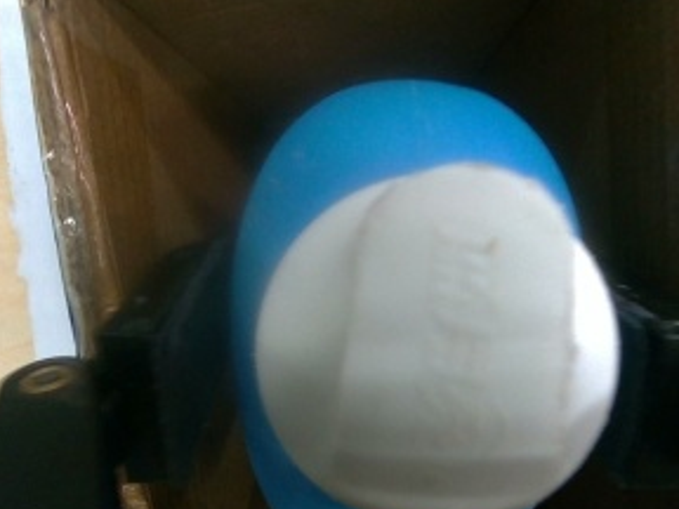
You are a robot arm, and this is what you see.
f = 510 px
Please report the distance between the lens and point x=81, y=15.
79 mm
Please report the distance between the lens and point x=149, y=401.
65 mm
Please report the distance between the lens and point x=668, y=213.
79 mm
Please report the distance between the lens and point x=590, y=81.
101 mm
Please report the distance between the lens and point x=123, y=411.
66 mm
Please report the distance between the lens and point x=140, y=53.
98 mm
